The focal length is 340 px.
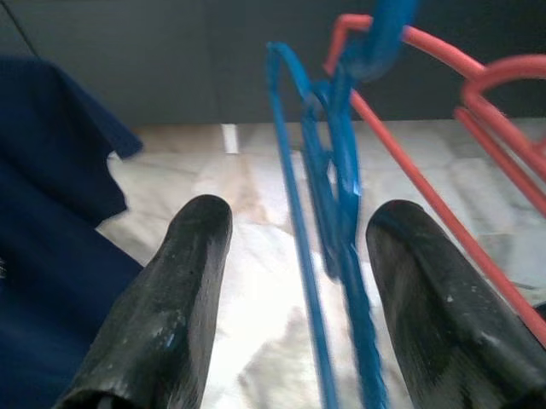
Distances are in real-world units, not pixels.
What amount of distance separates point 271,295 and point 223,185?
36.2cm

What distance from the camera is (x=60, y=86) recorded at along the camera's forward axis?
0.941ft

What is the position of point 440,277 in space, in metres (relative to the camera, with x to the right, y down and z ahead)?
(0.032, 0.014, 0.066)

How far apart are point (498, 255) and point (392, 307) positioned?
0.975 meters

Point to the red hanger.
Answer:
(444, 213)

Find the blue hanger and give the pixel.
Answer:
(337,195)

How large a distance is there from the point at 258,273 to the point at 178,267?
2.639 feet

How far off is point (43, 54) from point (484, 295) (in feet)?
2.913

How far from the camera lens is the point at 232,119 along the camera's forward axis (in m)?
0.843

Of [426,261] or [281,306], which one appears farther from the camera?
[281,306]

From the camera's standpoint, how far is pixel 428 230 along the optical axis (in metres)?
0.079

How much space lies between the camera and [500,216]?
3.073 ft

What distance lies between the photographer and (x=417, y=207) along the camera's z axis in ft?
0.305

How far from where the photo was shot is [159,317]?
57 mm

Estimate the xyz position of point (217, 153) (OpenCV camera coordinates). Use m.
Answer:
(-0.181, -0.162, 1.078)

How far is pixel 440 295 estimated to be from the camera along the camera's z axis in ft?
0.207

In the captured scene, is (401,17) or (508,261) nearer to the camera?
(401,17)

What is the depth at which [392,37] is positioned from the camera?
0.082 metres

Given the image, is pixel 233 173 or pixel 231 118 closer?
pixel 231 118
